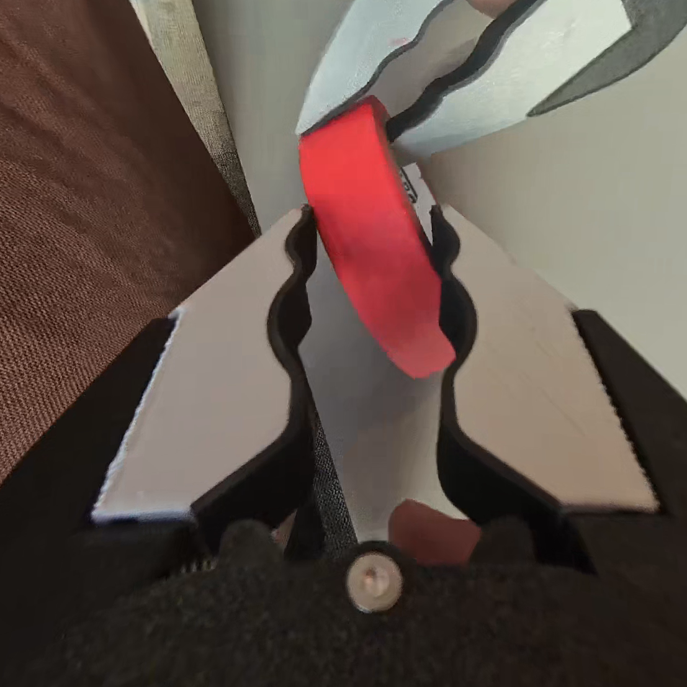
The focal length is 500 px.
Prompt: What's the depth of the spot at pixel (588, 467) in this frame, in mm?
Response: 69 mm

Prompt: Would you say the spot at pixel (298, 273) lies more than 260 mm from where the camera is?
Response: No

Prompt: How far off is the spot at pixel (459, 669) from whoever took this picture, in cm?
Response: 5.1 cm

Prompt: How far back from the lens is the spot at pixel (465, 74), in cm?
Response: 13.9 cm

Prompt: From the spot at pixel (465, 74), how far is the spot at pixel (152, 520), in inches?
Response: 5.5 in

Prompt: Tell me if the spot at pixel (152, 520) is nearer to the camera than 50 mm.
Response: No

